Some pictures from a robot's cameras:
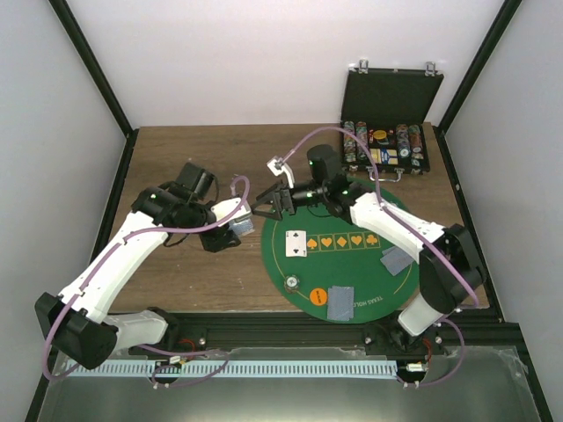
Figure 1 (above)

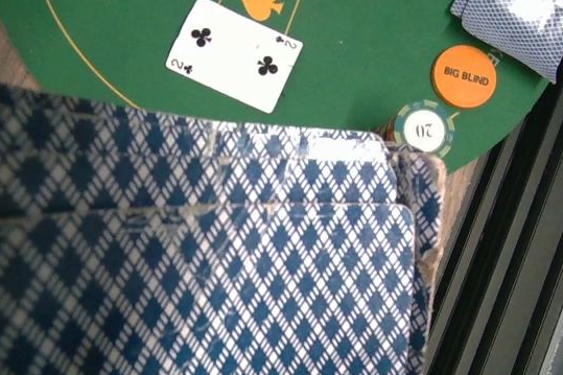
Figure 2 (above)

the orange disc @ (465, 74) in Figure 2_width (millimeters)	50
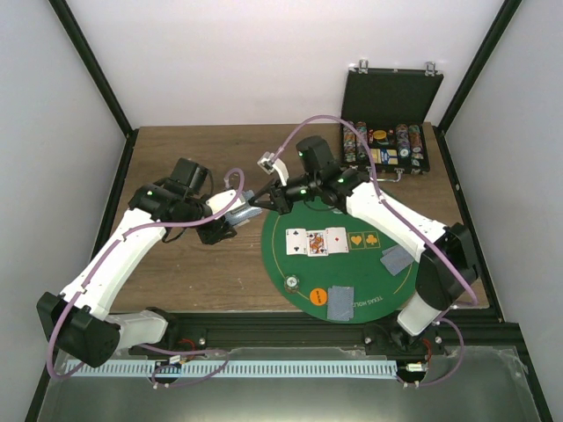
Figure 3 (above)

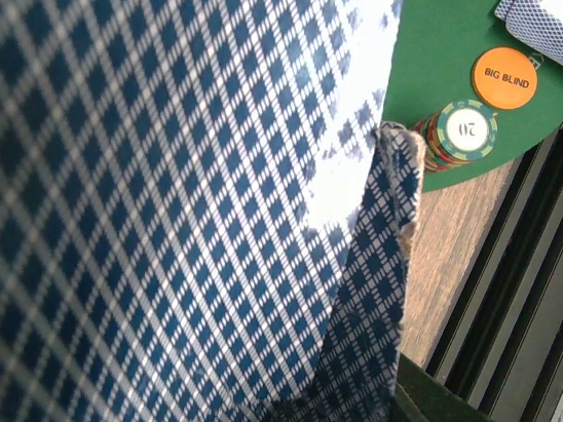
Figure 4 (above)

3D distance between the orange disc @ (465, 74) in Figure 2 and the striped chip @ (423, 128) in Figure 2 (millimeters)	91
